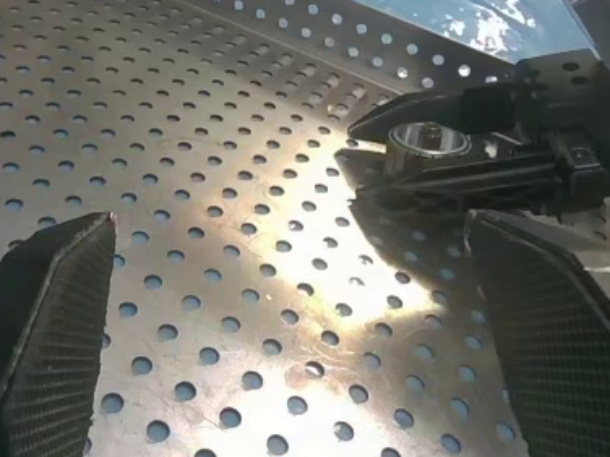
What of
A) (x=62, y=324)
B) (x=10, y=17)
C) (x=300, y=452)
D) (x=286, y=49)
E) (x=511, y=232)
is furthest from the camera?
(x=286, y=49)

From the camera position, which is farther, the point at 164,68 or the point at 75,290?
the point at 164,68

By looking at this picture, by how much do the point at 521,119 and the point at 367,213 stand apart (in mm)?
74

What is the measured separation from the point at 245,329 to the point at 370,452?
0.168 feet

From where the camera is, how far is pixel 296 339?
0.679ft

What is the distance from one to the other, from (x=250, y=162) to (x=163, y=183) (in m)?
0.042

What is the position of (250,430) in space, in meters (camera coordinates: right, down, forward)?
(-0.015, 0.055, 0.179)

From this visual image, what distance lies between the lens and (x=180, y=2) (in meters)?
0.365

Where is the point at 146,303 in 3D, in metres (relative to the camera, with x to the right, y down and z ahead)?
(-0.050, 0.024, 0.199)

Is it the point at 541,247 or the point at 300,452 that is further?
the point at 300,452

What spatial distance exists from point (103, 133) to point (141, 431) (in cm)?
13.7

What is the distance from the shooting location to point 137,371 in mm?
182

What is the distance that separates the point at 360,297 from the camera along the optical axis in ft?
0.751

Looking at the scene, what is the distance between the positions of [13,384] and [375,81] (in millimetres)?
313

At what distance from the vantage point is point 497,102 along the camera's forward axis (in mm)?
282

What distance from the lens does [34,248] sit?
8.0 cm

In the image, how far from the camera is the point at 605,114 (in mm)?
236

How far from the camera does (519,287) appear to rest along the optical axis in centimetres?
9.3

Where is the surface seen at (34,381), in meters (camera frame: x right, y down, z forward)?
(-0.029, 0.016, 0.066)

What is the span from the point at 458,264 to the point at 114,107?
0.519ft

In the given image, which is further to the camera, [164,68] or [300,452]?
[164,68]

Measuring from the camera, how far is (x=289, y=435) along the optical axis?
0.181 metres

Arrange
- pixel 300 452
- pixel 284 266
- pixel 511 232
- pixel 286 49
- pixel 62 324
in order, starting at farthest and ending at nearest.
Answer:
pixel 286 49, pixel 284 266, pixel 300 452, pixel 511 232, pixel 62 324
